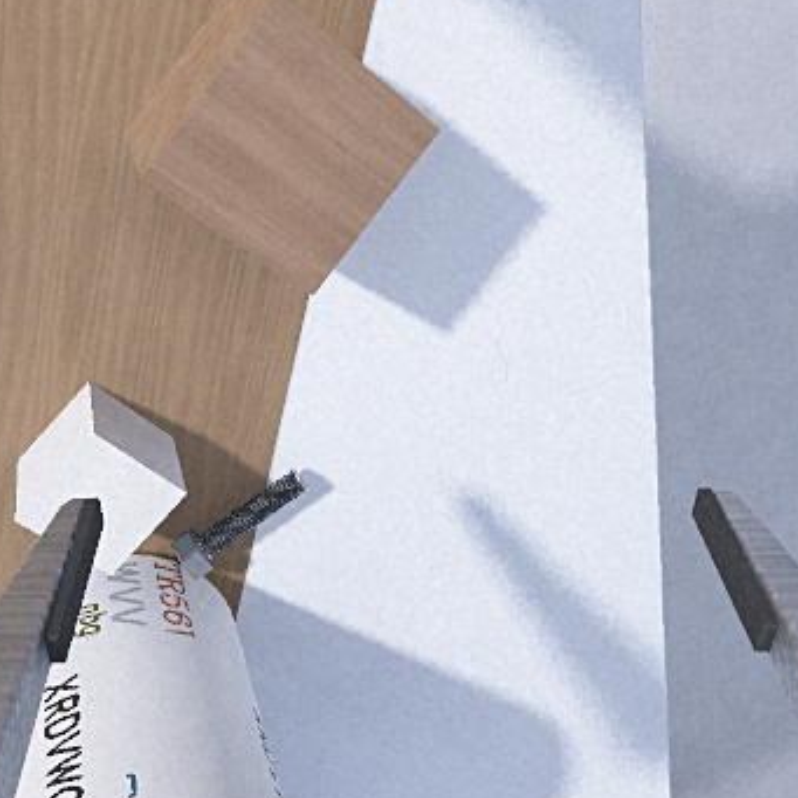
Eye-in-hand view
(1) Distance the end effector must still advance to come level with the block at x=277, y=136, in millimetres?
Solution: 69
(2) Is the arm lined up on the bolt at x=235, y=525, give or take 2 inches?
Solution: No.
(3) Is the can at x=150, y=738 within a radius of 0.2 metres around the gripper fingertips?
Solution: Yes.
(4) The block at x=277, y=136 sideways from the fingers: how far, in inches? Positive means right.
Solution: -0.8
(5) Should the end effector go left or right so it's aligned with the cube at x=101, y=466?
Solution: left
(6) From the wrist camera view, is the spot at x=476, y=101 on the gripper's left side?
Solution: No.
